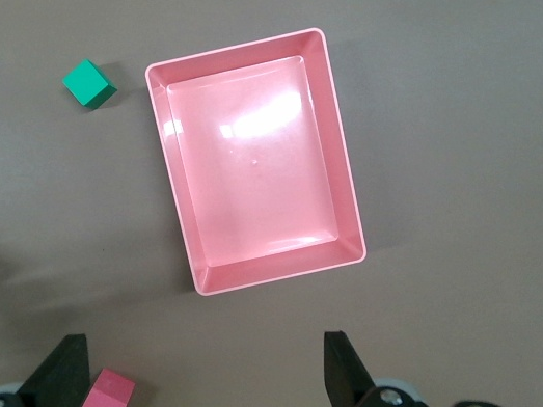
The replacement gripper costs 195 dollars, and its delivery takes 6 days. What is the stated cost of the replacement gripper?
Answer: 195 dollars
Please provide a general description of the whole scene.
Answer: A pink rectangular receptacle rests on a plain grey surface, with a green block to its upper left. A pink block is partly visible at the bottom left, next to one of the two dark gripper fingers that extend into view from the lower edge.
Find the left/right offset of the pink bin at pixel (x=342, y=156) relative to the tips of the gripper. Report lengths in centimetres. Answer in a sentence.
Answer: Centering the tool tip on the pink bin at pixel (x=342, y=156) calls for a sideways translation of 16.2 centimeters right.
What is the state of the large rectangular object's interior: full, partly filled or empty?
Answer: It is empty.
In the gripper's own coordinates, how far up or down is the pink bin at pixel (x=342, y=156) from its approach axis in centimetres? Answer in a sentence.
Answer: Looking through the wrist camera, the vertical separation between the gripper's forward line and the pink bin at pixel (x=342, y=156) is 6.4 centimeters up.
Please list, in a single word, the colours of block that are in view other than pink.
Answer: Green
